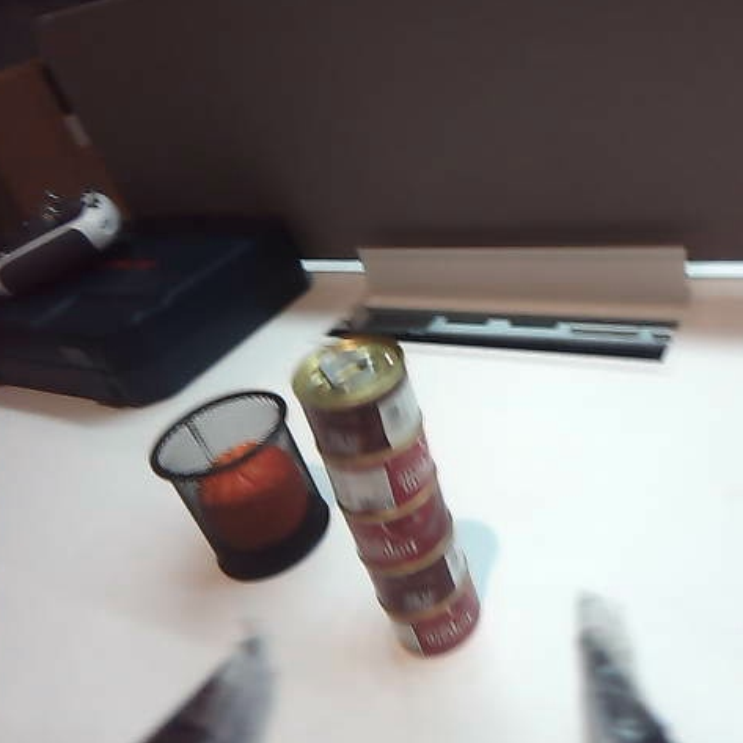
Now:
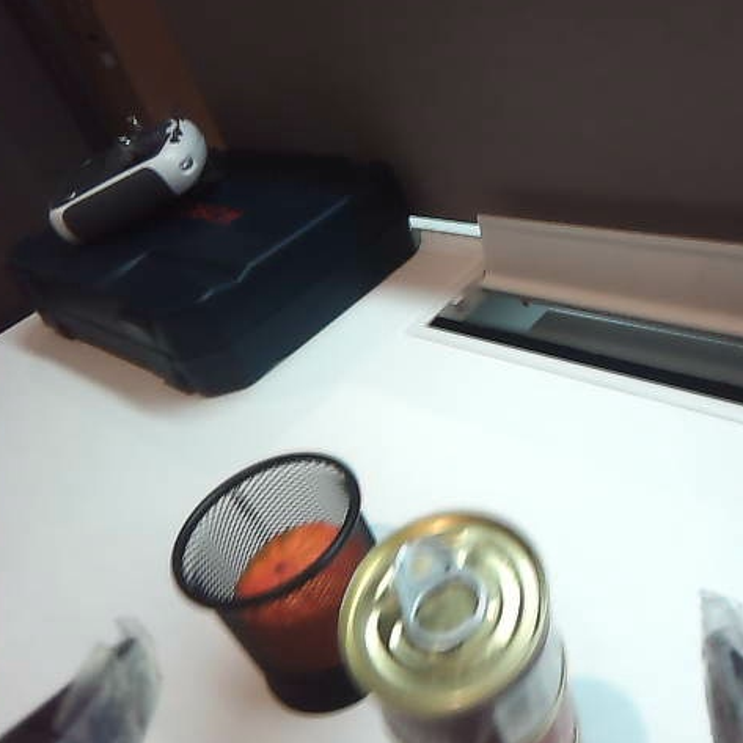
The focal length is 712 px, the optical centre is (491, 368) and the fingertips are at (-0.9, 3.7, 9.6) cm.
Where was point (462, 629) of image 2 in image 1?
[359, 375]
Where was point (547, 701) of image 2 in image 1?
[410, 419]
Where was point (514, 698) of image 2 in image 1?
[389, 405]
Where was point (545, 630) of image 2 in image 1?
[405, 374]
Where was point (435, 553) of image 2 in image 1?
[342, 355]
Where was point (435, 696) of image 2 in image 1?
[346, 400]
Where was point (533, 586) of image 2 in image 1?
[397, 359]
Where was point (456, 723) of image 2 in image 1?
[360, 422]
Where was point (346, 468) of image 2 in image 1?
[274, 395]
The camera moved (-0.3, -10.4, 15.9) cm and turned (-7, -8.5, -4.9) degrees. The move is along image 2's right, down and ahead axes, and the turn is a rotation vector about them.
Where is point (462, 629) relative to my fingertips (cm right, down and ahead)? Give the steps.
Match in image 1: (359, 375)
Lens distortion: small
Corrected for the turn = (359, 375) rotated by (7, 8.5, 4.9) degrees = (469, 281)
Parallax in y = 281 - 629 = -348 px
Pixels from centre = 281 - 368 = -87 px
Depth = (focal length * move down - pixels from centre * move ahead) / parallax = (712 * (-10.4) - (-87) * 15.9) / (-348) = (-7404.8 - (-1383.3)) / (-348) = -6021.5 / (-348) = 17.3 cm
Right of the camera = (x - centre x) * depth / focal length = (462 - 491) * 17.3 / 712 = -0.7 cm
Down from the camera = (y - centre y) * depth / focal length = (629 - 368) * 17.3 / 712 = 6.3 cm
Offset = (right, down, depth) - fingertips = (-0.7, 6.3, 17.3) - (-0.9, 3.7, 9.6) = (0.2, 2.6, 7.7) cm
If I closed now, would that point be between the fingertips? no
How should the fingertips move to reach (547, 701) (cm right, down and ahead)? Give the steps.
Match in image 1: (410, 419)
Lens distortion: small
Corrected for the turn = (410, 419) rotated by (7, 8.5, 4.9) degrees = (516, 329)
Parallax in y = 329 - 701 = -372 px
Pixels from centre = 329 - 368 = -39 px
Depth = (focal length * move down - pixels from centre * move ahead) / parallax = (712 * (-10.4) - (-39) * 15.9) / (-372) = (-7404.8 - (-620.1)) / (-372) = -6784.7 / (-372) = 18.2 cm
Right of the camera = (x - centre x) * depth / focal length = (547 - 491) * 18.2 / 712 = 1.4 cm
Down from the camera = (y - centre y) * depth / focal length = (701 - 368) * 18.2 / 712 = 8.5 cm
Offset = (right, down, depth) - fingertips = (1.4, 8.5, 18.2) - (-0.9, 3.7, 9.6) = (2.3, 4.8, 8.6) cm
If I closed now, would that point be between the fingertips? no
